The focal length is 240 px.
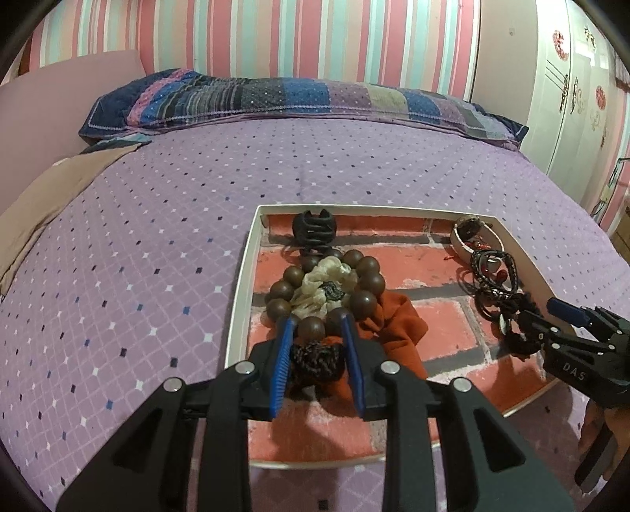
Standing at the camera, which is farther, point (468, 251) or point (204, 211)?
point (204, 211)

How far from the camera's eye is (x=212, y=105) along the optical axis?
2.341ft

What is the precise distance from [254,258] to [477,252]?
0.24 meters

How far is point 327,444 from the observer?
0.398 ft

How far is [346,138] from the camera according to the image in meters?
0.58

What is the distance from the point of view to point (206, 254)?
24.6 cm

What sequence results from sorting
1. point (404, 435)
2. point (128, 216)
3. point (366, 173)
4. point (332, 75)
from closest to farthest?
1. point (404, 435)
2. point (128, 216)
3. point (366, 173)
4. point (332, 75)

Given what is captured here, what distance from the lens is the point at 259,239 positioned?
0.25 metres

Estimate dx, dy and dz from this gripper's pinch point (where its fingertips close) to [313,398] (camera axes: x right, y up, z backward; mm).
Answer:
(-1, -60, -15)

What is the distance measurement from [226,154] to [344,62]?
3.973 ft

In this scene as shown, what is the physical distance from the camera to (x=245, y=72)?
110.3cm

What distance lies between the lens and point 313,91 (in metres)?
0.75

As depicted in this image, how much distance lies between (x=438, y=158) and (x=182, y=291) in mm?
624

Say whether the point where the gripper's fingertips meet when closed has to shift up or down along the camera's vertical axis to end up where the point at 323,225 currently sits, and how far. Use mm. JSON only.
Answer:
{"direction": "up", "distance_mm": 66}

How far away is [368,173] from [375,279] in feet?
0.97

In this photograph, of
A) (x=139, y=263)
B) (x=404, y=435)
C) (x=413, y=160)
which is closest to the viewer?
(x=404, y=435)

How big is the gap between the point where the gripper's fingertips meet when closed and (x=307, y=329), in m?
0.03

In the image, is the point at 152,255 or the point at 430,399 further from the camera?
the point at 152,255

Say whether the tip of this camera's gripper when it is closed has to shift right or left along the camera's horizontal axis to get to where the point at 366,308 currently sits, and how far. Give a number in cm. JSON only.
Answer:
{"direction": "right", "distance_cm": 3.4}

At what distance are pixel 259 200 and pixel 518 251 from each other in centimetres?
36.8

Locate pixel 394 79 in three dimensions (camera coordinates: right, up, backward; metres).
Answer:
(0.506, 1.146, -1.185)

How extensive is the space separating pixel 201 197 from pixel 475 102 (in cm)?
185.9

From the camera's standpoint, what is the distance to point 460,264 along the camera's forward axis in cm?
25.0

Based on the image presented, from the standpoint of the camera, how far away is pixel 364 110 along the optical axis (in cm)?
78.1

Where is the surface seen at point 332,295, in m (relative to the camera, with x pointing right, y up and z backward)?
(0.012, -0.026, -0.167)

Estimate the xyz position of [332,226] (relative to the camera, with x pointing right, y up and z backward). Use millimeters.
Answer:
(16, 30, -227)
